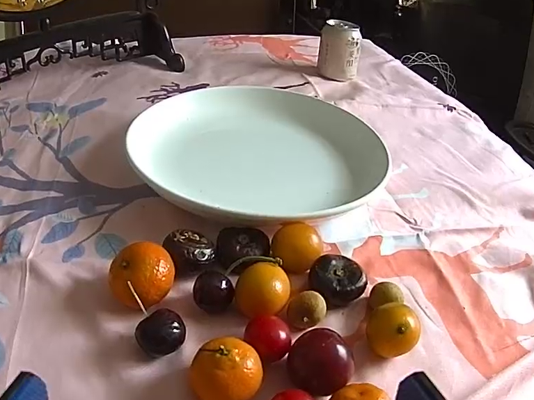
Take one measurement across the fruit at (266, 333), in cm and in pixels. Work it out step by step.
Physical size ≈ 2.8 cm
Edges: (254, 319), (285, 355)
Size in pixels = √((285 − 254)² + (355 − 319)²) = 48 px
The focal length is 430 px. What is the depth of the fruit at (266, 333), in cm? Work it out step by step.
Distance from the camera = focal length × physical size / size in pixels = 430 × 2.8 / 48 = 25.1 cm
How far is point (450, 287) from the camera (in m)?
0.30
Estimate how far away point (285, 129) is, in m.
0.47
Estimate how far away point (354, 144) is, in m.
0.43
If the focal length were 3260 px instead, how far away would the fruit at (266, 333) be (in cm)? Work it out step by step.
Distance from the camera = focal length × physical size / size in pixels = 3260 × 2.8 / 48 = 190.2 cm
